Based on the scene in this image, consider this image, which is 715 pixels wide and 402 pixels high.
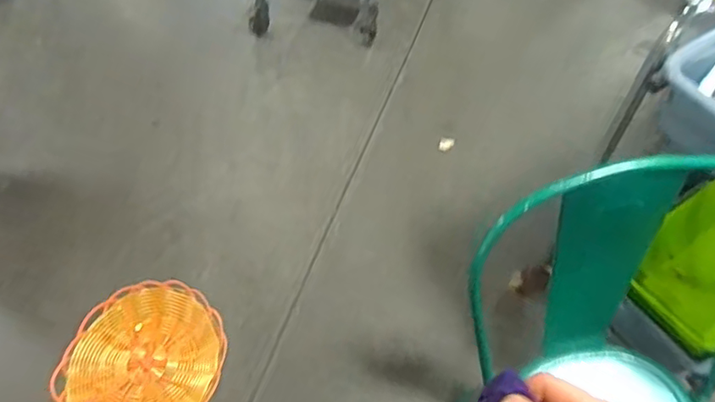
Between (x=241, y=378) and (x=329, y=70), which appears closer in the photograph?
(x=241, y=378)

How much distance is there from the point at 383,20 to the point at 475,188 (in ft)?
2.981

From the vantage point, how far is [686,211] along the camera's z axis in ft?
4.846

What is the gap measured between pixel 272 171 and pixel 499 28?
37.31 inches

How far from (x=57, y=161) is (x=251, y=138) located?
2.220 feet

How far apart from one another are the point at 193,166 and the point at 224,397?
0.782 metres

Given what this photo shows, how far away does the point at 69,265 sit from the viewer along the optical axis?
1772 mm

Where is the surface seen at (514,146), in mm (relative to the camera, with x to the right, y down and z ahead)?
(507, -174, 1815)

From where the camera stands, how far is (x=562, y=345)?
3.303 feet

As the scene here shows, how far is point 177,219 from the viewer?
5.787 feet

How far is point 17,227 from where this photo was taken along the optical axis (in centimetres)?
187.7

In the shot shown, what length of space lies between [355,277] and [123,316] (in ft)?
3.422

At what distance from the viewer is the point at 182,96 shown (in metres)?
2.017

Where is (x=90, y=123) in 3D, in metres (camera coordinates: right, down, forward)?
(-0.929, -0.267, 1.902)

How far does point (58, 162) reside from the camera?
1.880m

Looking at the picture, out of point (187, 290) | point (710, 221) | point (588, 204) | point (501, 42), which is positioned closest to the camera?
point (187, 290)

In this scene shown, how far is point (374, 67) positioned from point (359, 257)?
2.721 feet

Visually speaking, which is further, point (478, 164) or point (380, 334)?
point (478, 164)

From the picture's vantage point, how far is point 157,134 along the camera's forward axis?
190.8 centimetres

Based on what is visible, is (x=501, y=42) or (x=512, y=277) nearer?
(x=512, y=277)

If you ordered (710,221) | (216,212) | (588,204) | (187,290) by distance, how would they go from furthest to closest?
(216,212)
(710,221)
(588,204)
(187,290)

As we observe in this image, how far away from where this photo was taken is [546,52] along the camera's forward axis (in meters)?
1.940

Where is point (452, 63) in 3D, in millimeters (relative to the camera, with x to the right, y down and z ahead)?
(345, -500, 2044)
